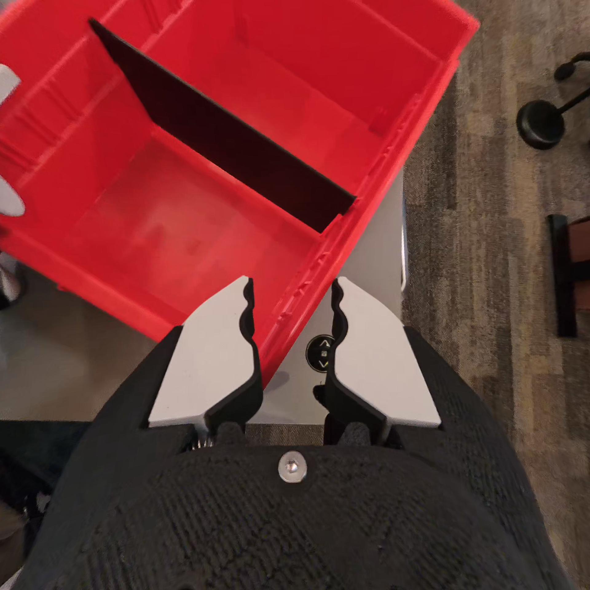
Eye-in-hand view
Judge whether the round black control button at column 319, row 352 lies more than 20 inches away from the camera.
[A] No [B] Yes
=> A
The black divider at column 223, row 137 and the red bin at column 223, row 239: how much farther off is the second one?
[A] 4.3 inches [B] 2.0 inches
=> B
Of point column 83, row 525 and the tabletop at column 64, row 351, which lies nearer to the camera?
[A] point column 83, row 525 [B] the tabletop at column 64, row 351
=> A
What's the range from the camera to point column 86, row 328?
[A] 8.2 inches [B] 1.9 inches [C] 3.9 inches
=> A
From this vantage point, how far off is point column 582, row 368?
[A] 20.2 inches [B] 43.2 inches
=> B
Now determine: point column 32, row 253 or point column 581, row 17, which is farther from the camera?
[A] point column 581, row 17 [B] point column 32, row 253
=> A
How far does point column 38, row 494 lie from the point of view of this shot?
[A] 11.6 inches [B] 1.7 inches [C] 3.2 inches [D] 6.1 inches
=> A
